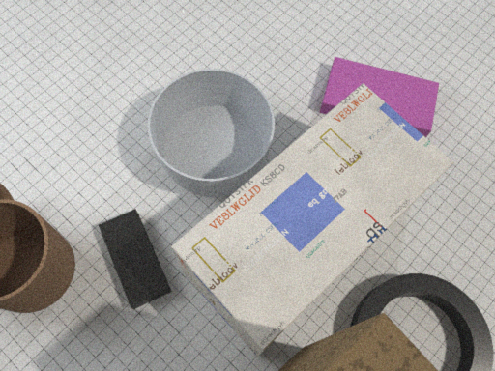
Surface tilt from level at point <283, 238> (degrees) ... 0
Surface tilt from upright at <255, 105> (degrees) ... 5
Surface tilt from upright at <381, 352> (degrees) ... 90
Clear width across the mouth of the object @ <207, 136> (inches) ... 4
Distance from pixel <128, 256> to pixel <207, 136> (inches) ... 5
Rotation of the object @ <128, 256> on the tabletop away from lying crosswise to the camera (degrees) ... 64
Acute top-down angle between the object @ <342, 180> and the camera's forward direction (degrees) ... 43
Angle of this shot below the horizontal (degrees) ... 69
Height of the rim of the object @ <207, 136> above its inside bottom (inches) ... 2
